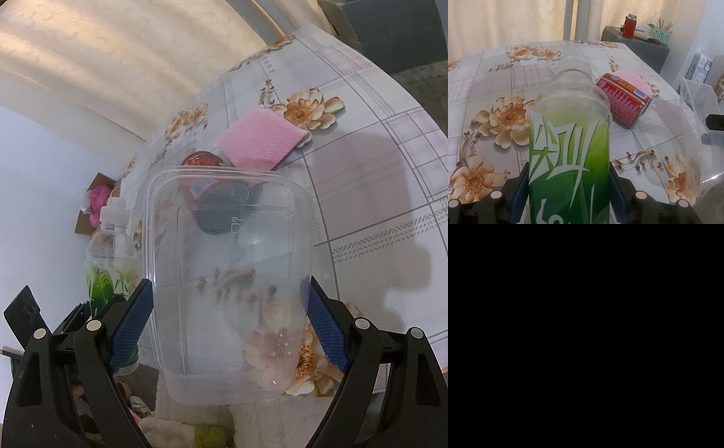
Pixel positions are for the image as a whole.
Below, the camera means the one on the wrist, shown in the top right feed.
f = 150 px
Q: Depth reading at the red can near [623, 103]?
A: Relative to the camera, the red can near [623, 103] sits at a depth of 233 mm.
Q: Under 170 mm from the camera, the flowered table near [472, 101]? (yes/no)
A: No
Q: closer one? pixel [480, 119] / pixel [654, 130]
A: In this photo, of pixel [480, 119] and pixel [654, 130], the one closer to the camera is pixel [480, 119].
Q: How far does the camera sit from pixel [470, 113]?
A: Looking through the camera, pixel [470, 113] is about 221 mm away.
